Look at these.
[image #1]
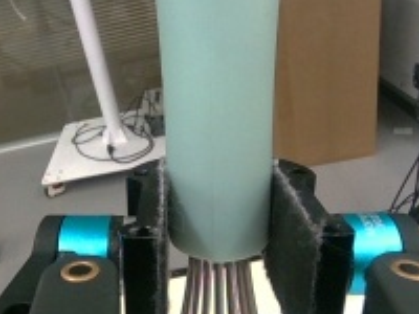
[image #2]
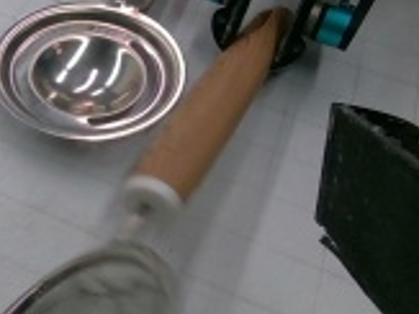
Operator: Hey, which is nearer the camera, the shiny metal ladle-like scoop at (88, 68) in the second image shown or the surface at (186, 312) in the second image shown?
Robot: The surface at (186, 312) in the second image shown is closest.
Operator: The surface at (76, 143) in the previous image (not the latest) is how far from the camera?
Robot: Somewhere near 224.5 cm.
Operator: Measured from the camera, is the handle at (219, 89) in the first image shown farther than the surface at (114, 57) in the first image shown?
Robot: no
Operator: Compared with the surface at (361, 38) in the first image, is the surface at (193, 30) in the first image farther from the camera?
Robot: no
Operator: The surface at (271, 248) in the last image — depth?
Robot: That's 19.3 cm.
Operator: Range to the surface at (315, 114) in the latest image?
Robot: It's about 23.1 cm away.
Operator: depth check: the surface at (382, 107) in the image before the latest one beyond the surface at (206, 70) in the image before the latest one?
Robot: yes
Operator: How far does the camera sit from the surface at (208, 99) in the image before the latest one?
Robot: The surface at (208, 99) in the image before the latest one sits about 8.7 cm away.
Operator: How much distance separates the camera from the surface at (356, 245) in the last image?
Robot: Somewhere near 10.3 cm.
